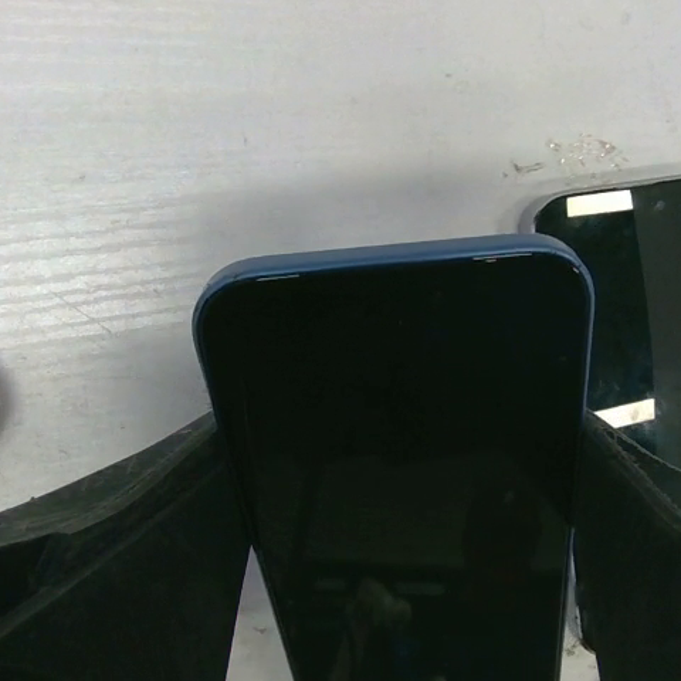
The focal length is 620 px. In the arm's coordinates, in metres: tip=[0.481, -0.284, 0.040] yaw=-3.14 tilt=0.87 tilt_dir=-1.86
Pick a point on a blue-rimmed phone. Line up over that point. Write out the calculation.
Blue-rimmed phone: pixel (395, 341)
Spot straight below the gripper: (412, 417)
Offset right in the picture: about -0.015 m
Offset up in the picture: about 0.021 m
Picture right, in the arm's axes = (cos(yaw), sin(yaw)) = (cos(-3.14), sin(-3.14)) = (-1.000, -0.002)
Picture up, in the arm's axes = (-sin(yaw), cos(yaw)) = (0.002, -1.000)
Move = offset right * picture right + offset up * picture up = -0.015 * (-1.000, -0.002) + 0.021 * (0.002, -1.000) = (0.015, -0.021) m
New position = tip + move = (0.481, -0.284) + (0.015, -0.021) = (0.496, -0.305) m
Distance to move = sqrt(0.015^2 + (-0.021)^2) = 0.026 m
Lined up before the move (within 0.02 m)? 0.026 >= 0.02, so no
